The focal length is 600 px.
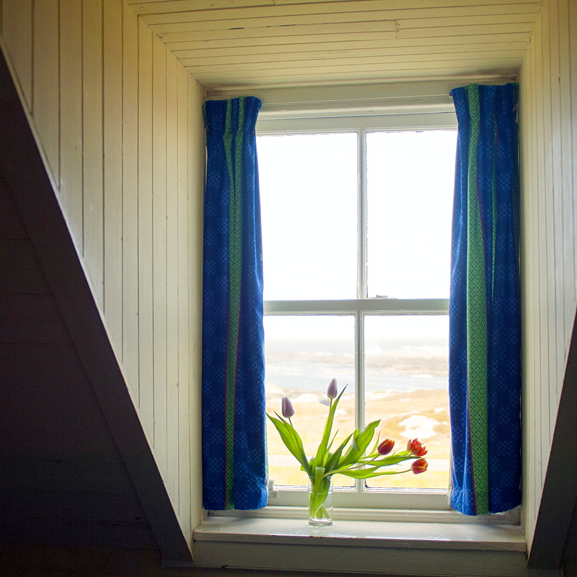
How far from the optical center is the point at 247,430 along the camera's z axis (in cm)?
209

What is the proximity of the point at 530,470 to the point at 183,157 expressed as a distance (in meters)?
1.47

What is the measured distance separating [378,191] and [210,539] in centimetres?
134

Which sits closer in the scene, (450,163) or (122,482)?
(122,482)

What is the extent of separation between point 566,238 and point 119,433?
1206mm

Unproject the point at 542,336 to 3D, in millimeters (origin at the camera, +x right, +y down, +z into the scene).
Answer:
(709, 135, 1694)

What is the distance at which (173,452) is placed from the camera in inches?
70.9

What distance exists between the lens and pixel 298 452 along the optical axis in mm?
2061

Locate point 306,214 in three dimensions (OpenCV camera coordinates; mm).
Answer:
(67, -275, 2231)

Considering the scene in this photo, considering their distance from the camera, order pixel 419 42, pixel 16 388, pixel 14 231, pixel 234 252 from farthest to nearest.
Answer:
pixel 234 252, pixel 419 42, pixel 16 388, pixel 14 231

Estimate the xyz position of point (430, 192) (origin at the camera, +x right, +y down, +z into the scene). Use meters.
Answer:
(0.51, -0.35, 2.19)

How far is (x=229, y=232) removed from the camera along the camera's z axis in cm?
210

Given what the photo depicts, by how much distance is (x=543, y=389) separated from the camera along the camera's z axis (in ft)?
5.55

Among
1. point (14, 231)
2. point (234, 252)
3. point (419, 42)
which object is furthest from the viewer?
point (234, 252)

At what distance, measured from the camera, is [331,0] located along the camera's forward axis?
1.50 m

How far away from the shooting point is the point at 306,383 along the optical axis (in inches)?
86.3

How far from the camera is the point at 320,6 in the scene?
1.53 meters

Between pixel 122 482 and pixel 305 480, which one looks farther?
pixel 305 480

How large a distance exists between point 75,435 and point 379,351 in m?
1.07

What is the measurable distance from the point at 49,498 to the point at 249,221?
3.62ft

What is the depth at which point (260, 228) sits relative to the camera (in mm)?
2104

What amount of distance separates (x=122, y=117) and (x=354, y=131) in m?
1.00
